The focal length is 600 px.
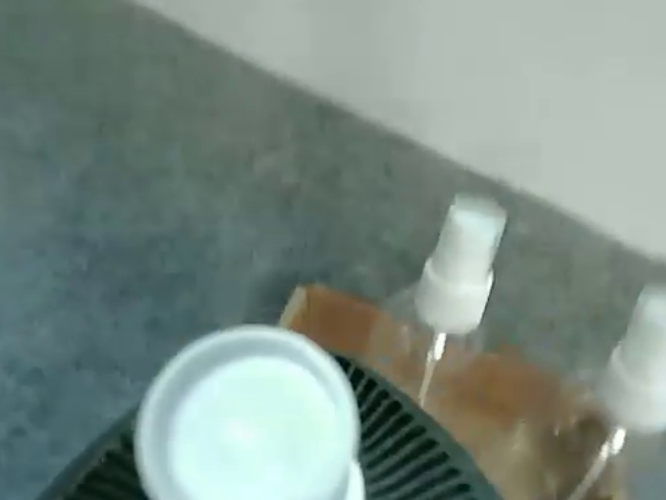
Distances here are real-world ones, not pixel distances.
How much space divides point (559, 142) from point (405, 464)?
0.304 m

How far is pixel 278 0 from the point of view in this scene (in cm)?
38.9

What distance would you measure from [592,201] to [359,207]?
14.1 cm

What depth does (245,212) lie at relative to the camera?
34.7 centimetres

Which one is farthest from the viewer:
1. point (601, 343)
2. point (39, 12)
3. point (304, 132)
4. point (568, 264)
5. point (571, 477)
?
point (39, 12)

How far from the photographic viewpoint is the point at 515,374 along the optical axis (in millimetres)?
268

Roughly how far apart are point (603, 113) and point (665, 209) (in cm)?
6.9

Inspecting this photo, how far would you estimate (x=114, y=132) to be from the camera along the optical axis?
0.369 metres

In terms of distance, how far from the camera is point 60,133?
362 mm

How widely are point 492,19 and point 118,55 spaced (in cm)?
24.7

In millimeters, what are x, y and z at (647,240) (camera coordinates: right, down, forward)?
(189, -6, 368)

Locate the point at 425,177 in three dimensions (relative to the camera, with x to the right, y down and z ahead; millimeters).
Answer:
(59, -46, 385)

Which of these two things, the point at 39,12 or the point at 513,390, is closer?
the point at 513,390

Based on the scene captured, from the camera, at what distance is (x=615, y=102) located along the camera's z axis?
325 millimetres

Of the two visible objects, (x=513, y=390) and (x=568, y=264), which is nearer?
(x=513, y=390)

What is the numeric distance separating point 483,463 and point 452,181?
0.583 feet

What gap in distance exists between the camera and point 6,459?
25.2 centimetres

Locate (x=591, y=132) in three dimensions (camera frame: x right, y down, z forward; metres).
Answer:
(0.145, -0.066, 0.342)

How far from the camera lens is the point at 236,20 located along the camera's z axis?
0.416 metres

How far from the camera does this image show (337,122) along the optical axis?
0.403m

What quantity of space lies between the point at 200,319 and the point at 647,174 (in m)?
0.257

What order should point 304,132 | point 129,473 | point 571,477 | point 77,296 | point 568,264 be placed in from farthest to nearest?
point 304,132
point 568,264
point 77,296
point 571,477
point 129,473

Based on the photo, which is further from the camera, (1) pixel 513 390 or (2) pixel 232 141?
(2) pixel 232 141
